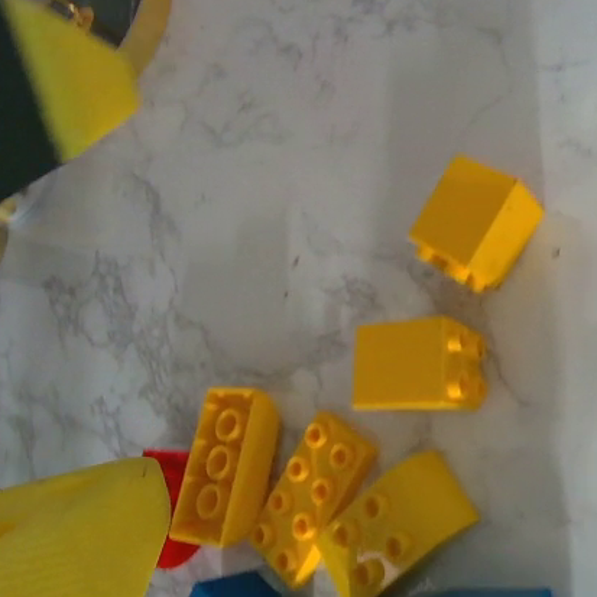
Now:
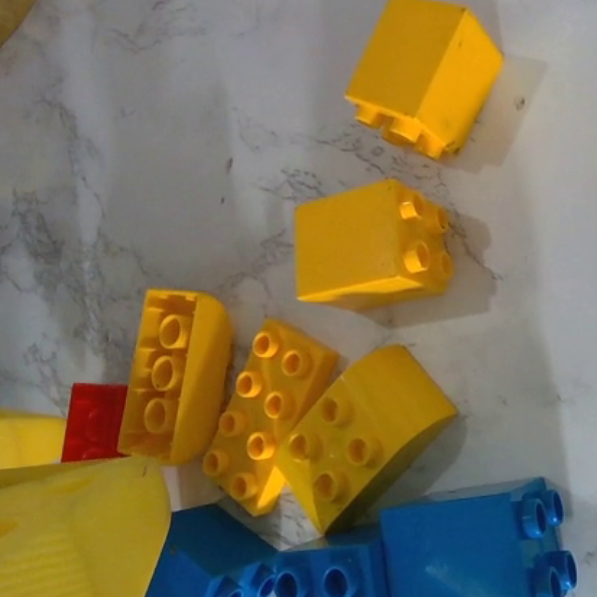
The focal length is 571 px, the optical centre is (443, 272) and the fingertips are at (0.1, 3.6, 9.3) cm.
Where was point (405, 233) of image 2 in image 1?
[450, 364]
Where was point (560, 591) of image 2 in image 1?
out of view
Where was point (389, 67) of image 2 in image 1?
[448, 218]
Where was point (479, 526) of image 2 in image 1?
out of view
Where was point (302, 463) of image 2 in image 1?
[342, 550]
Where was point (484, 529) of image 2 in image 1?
out of view
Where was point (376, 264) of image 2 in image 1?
[423, 388]
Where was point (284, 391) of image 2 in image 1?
[329, 479]
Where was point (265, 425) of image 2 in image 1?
[309, 508]
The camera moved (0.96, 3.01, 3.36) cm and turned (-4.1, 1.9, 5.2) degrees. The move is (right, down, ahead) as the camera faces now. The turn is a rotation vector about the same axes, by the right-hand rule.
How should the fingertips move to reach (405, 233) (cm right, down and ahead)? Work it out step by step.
Same point in image 1: (450, 364)
Lens distortion: small
Without the rotation = (450, 364) rotated by (4.1, -1.9, -5.2) degrees = (437, 322)
Parallax in y = 322 - 233 = 89 px
Pixels from centre = 322 - 272 = 50 px
Depth = (focal length * move down - pixels from centre * move ahead) / parallax = (571 * 3.01 - 50 * 3.36) / 89 = (1718.71 - 168) / 89 = 1550.71 / 89 = 17.4 cm
Right of the camera = (x - centre x) * depth / focal length = (405 - 443) * 17.4 / 571 = -1.2 cm
Down from the camera = (y - centre y) * depth / focal length = (233 - 272) * 17.4 / 571 = -1.2 cm
From the fingertips = (right, down, depth) - fingertips = (-1.2, -1.2, 17.4) - (0.1, 3.6, 9.3) = (-1.3, -4.8, 8.1) cm
Between the fingers? no
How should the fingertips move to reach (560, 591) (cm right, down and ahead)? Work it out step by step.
Same point in image 1: out of view, so can't triangulate
Estimated depth ~ 13.9 cm
Right of the camera = (x - centre x) * depth / focal length = (560 - 443) * 13.9 / 571 = 2.8 cm
Down from the camera = (y - centre y) * depth / focal length = (591 - 272) * 13.9 / 571 = 7.8 cm
From the fingertips = (right, down, depth) - fingertips = (2.8, 7.8, 13.9) - (0.1, 3.6, 9.3) = (2.7, 4.2, 4.6) cm
Between the fingers? no
